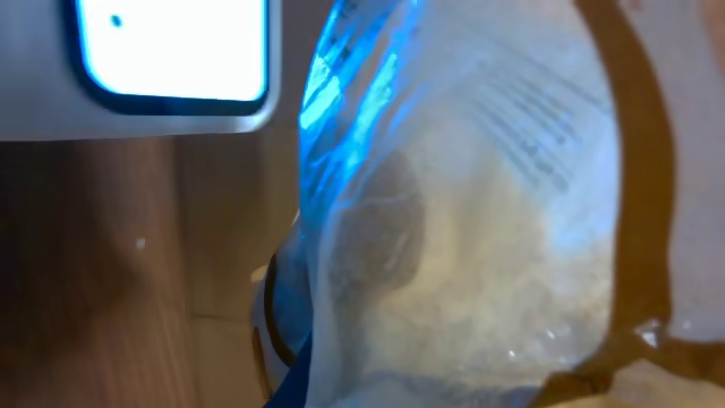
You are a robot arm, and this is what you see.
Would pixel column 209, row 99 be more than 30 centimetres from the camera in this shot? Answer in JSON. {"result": false}
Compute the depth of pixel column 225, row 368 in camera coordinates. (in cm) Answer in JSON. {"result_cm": 29.3}
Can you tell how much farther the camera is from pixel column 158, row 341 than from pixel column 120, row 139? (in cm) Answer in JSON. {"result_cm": 3.7}
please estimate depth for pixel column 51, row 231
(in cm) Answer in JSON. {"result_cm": 16.2}
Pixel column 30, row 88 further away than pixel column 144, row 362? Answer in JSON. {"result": false}
